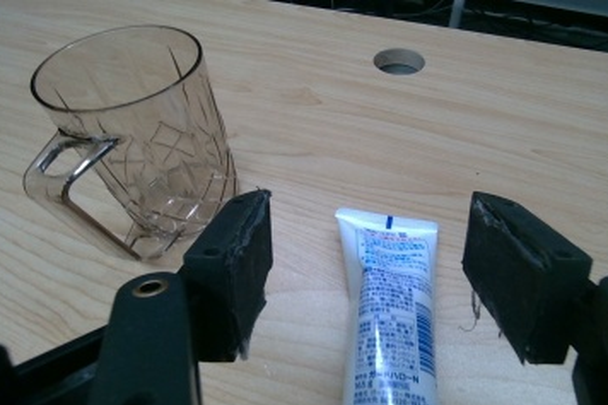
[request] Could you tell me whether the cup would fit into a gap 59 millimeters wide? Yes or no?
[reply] No.
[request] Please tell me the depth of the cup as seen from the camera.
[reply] 214 millimeters.
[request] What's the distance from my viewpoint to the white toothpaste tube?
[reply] 207 millimeters.
